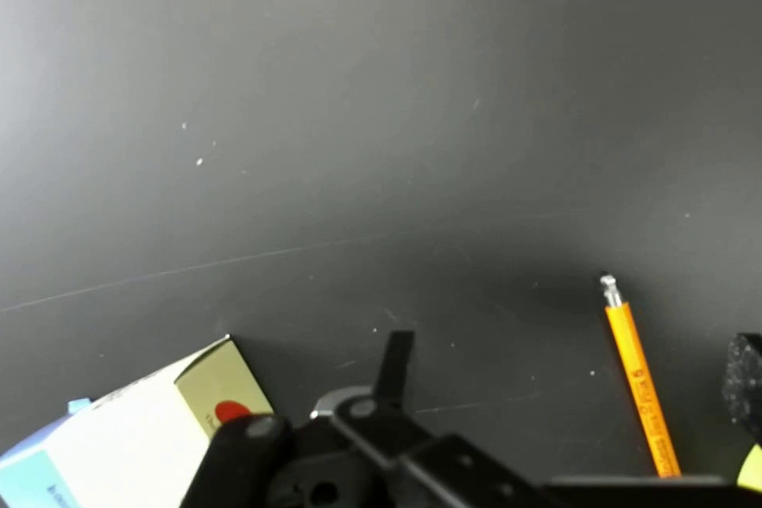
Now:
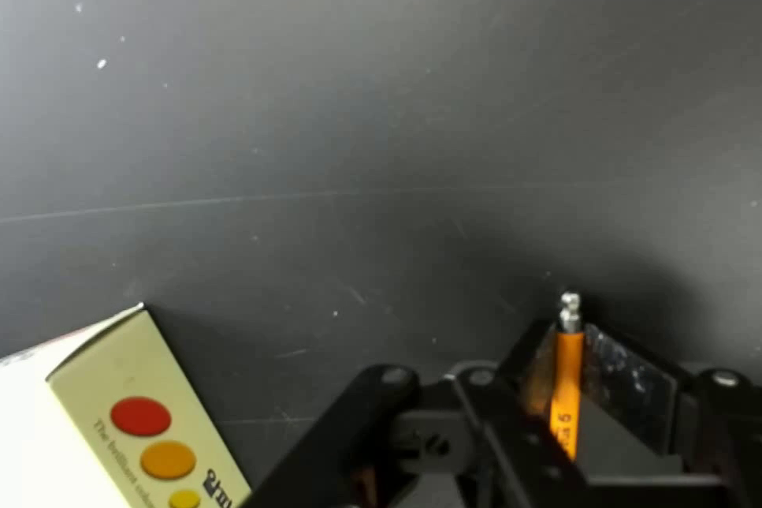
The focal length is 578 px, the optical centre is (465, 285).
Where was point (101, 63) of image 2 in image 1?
[199, 161]
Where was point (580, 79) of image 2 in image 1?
[543, 136]
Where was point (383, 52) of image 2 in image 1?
[398, 132]
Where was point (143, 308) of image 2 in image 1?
[229, 338]
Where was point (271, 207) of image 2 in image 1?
[322, 252]
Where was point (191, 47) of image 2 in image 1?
[261, 142]
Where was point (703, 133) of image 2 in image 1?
[640, 167]
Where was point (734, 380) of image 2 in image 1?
on the gripper
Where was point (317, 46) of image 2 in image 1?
[351, 132]
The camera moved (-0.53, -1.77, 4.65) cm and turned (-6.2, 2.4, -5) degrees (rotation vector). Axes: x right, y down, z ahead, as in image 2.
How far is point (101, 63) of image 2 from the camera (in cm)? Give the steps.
In image 1: (199, 161)
Lens distortion: small
Corrected for the turn = (199, 161) rotated by (6.2, -2.4, 5) degrees = (175, 65)
Disparity in x = 175 - 101 = 74 px
Pixels from centre = 175 - 465 = -290 px
Depth = (focal length * move right - pixels from centre * move ahead) / disparity = (578 * (-0.53) - (-290) * 4.65) / 74 = (-306.34 - (-1348.5)) / 74 = 1042.16 / 74 = 14.1 cm
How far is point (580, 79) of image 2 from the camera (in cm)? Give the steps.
In image 1: (543, 136)
Lens distortion: small
Corrected for the turn = (543, 136) rotated by (6.2, -2.4, 5) degrees = (537, 75)
Disparity in x = 537 - 580 = -43 px
Pixels from centre = 537 - 465 = 72 px
Depth = (focal length * move right - pixels from centre * move ahead) / disparity = (578 * (-0.53) - 72 * 4.65) / (-43) = (-306.34 - 334.8) / (-43) = -641.14 / (-43) = 14.9 cm
